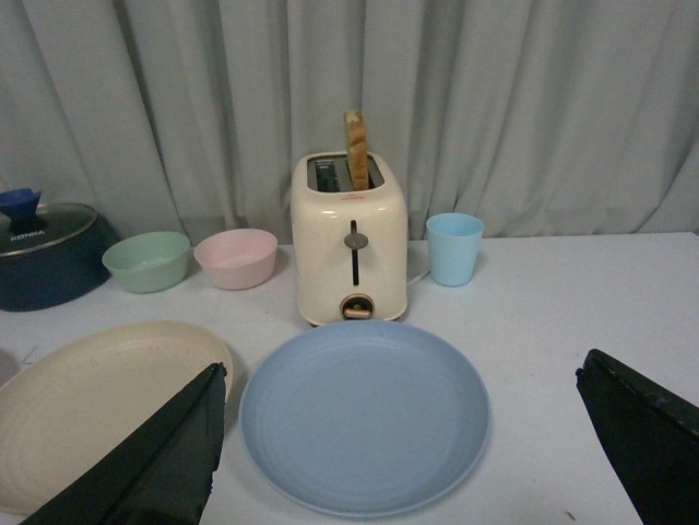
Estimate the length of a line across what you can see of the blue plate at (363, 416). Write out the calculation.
Physical span ≈ 22.0 cm
Opposite edges: (240, 419), (488, 419)
Apparent span = 488 − 240 = 248 px
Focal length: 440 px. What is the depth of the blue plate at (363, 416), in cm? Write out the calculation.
Distance = focal length × physical span ÷ apparent span = 440 × 22.0 ÷ 248 = 39.0 cm
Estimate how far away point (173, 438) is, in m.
0.072
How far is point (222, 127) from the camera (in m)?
0.599
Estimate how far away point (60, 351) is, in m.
0.472
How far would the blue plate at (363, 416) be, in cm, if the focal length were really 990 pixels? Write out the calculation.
Distance = focal length × physical span ÷ apparent span = 990 × 22.0 ÷ 248 = 87.8 cm
